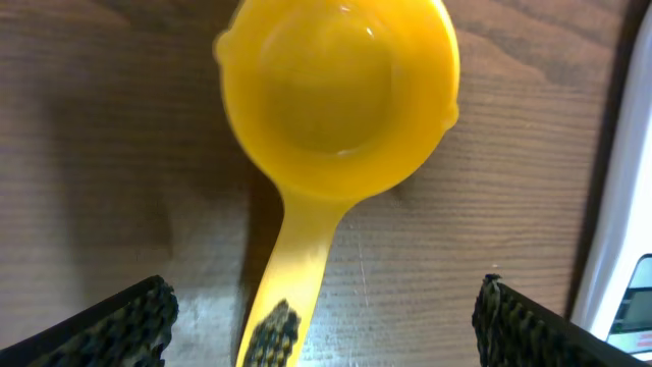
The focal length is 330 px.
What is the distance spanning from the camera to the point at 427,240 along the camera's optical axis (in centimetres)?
13.8

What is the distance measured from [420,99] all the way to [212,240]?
8.5 cm

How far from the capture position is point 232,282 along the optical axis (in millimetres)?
119

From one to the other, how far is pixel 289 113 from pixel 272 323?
0.230ft

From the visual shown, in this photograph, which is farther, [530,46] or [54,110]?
[530,46]

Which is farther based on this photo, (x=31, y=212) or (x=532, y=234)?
(x=532, y=234)

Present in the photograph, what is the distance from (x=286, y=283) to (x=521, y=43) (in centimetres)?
13.3

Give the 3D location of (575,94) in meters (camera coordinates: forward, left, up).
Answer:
(0.147, -0.111, 0.040)

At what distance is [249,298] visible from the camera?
0.397ft

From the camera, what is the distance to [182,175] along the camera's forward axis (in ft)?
0.36

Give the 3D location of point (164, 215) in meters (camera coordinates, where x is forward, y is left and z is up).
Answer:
(0.109, 0.054, -0.010)

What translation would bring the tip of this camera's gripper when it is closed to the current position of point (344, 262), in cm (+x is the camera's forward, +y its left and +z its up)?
(3.4, -0.7, 0.3)

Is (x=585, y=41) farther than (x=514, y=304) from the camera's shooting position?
Yes

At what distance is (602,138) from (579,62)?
0.04 meters

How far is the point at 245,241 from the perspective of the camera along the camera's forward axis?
4.63 inches

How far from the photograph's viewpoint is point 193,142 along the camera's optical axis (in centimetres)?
10.8

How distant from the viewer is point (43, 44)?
0.09 meters

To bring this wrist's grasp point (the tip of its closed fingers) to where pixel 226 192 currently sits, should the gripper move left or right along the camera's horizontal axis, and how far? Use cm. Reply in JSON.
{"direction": "left", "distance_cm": 3.4}

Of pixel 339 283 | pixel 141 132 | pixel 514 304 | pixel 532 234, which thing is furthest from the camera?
pixel 532 234

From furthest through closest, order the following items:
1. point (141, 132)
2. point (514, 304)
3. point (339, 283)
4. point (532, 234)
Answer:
1. point (532, 234)
2. point (339, 283)
3. point (141, 132)
4. point (514, 304)

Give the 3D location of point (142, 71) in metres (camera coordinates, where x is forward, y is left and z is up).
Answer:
(0.101, 0.058, 0.035)

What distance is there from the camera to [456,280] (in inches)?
5.70

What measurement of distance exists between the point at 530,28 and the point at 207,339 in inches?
6.96

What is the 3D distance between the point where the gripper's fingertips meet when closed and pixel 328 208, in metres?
0.03

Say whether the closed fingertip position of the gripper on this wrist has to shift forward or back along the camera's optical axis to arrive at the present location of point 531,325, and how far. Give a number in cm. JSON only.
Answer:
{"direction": "back", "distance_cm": 2.0}

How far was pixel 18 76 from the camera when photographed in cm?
9.3

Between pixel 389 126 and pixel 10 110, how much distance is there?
115 millimetres
